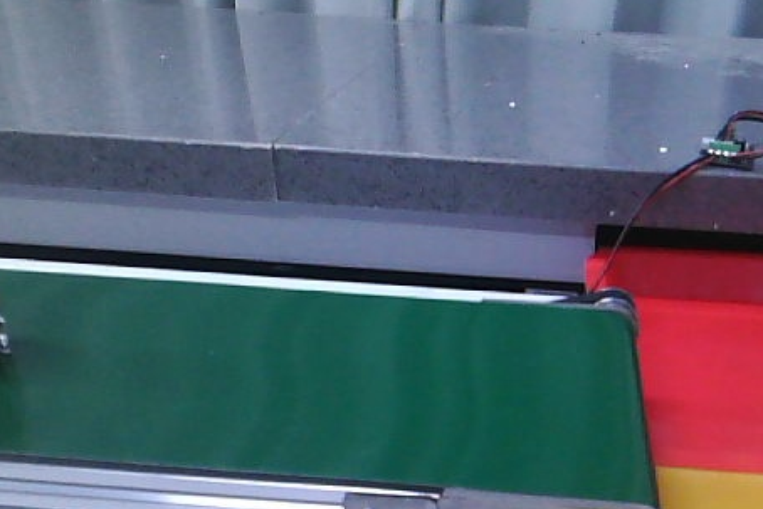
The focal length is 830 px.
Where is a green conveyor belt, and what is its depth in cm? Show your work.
Pixel: (397, 392)
Endpoints: (10, 359), (640, 408)
Size in pixels = √((640 - 10)² + (408 - 359)²) = 632 px
Physical size ≈ 26.7 cm
Distance = focal length · physical size / size in pixels = 830 · 26.7 / 632 = 35.1 cm
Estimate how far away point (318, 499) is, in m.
0.293
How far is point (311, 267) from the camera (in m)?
0.613
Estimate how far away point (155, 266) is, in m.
0.620
